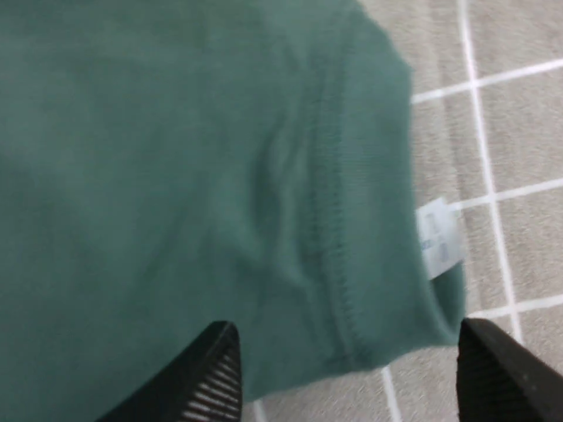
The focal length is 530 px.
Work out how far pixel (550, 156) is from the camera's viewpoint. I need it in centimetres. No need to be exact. 18 centimetres.
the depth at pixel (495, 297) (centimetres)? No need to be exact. 18 centimetres.
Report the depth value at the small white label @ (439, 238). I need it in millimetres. 181 millimetres.
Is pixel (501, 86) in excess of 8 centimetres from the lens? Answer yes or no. Yes.
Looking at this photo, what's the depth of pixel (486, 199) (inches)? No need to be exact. 7 inches.
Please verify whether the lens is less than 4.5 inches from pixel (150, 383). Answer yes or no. Yes.
